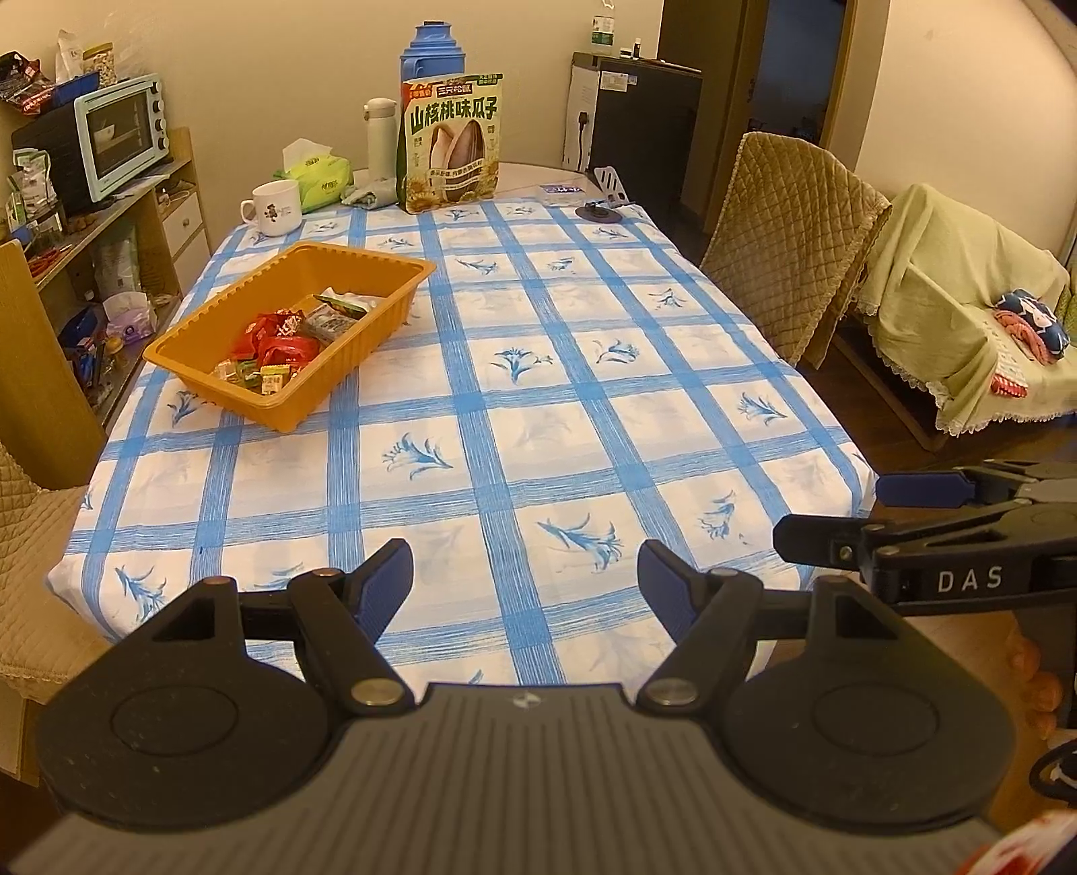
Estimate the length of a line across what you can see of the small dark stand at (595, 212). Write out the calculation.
True size ≈ 8.7 cm
Edges: (576, 208), (623, 218)
Size in pixels = √((623 - 576)² + (218 - 208)²) = 48 px
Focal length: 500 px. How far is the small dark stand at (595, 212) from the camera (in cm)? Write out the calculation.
Depth = focal length · true size / size in pixels = 500 · 8.7 / 48 = 90.6 cm
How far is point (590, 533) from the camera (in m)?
0.37
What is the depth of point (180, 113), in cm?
104.5
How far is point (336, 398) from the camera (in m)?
0.46
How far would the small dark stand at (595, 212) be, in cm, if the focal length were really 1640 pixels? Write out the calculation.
Depth = focal length · true size / size in pixels = 1640 · 8.7 / 48 = 297.2 cm
